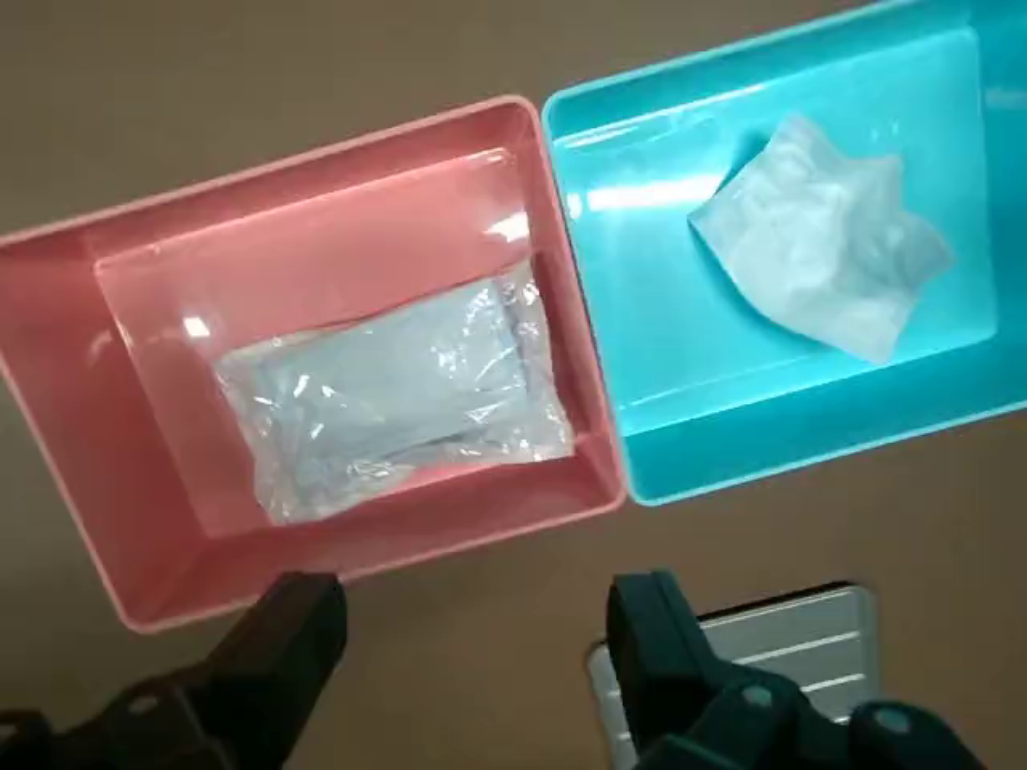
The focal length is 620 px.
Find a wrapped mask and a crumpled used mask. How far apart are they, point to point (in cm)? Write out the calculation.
Wrapped mask: pixel (393, 393), depth ~ 42.4 cm
Crumpled used mask: pixel (822, 233), depth ~ 41.5 cm
Gap in the image plane ~ 30.9 cm
Depth gap = 42.4 - 41.5 = 0.9 cm
Distance = sqrt(gap in the image plane**2 + depth gap**2) = sqrt(30.9**2 + 0.9**2) = 30.9 cm
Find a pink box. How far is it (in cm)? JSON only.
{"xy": [97, 483], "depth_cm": 38.2}
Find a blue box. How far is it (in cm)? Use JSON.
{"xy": [947, 393], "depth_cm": 39.8}
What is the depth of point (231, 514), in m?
0.460
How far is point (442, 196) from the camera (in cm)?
41.2
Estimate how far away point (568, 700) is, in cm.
50.5
